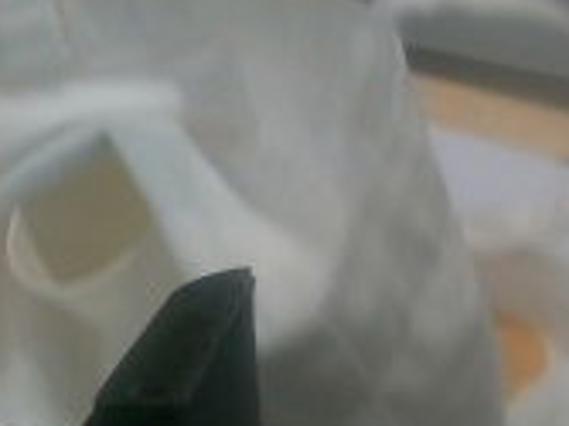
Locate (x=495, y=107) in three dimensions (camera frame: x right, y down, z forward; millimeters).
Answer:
(165, -83, 573)

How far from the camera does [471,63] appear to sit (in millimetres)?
1913

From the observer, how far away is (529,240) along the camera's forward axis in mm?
385

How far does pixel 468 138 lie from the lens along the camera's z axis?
495mm

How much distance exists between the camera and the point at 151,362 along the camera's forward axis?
0.252ft

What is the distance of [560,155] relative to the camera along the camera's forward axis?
502 millimetres

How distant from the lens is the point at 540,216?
0.404 m

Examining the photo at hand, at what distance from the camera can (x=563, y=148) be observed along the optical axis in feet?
1.671

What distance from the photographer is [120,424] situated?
0.229 feet

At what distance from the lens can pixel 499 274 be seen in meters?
0.360

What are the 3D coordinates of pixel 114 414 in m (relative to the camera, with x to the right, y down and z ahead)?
(-0.016, 0.019, 0.070)

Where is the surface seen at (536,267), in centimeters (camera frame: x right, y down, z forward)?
(12.9, 2.7, 36.6)
